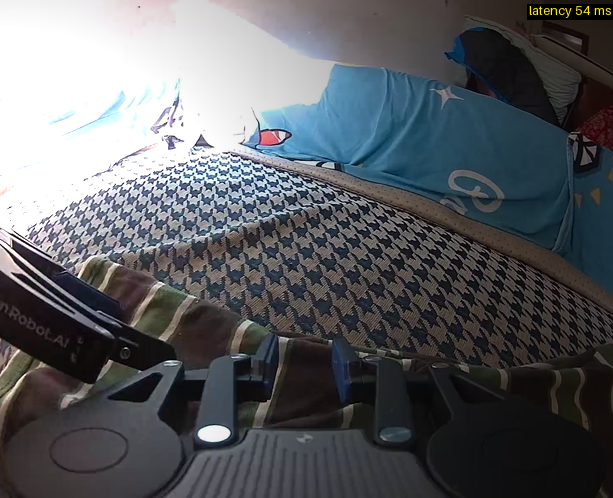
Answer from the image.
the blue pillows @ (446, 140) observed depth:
35.7 cm.
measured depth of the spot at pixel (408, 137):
38.0 cm.
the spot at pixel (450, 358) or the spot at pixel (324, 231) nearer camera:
The spot at pixel (450, 358).
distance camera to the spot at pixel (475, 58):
85.3 cm.
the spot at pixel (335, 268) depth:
26.9 cm.
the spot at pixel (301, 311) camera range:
22.6 cm.
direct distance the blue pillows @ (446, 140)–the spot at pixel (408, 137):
5.2 cm.
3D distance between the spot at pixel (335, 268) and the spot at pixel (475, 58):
110.9 cm.
